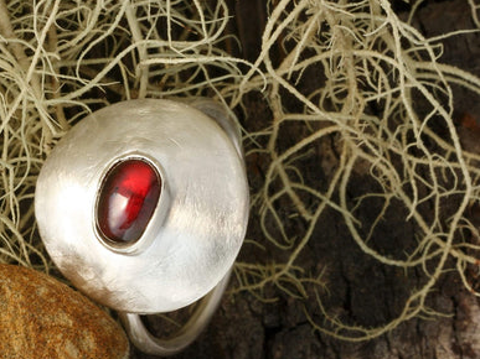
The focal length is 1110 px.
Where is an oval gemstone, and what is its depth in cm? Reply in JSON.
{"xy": [127, 201], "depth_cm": 11.1}
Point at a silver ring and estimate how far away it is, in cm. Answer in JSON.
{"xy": [146, 211], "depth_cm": 11.1}
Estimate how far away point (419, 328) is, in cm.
13.8
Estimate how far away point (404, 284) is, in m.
0.138
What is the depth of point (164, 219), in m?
0.111
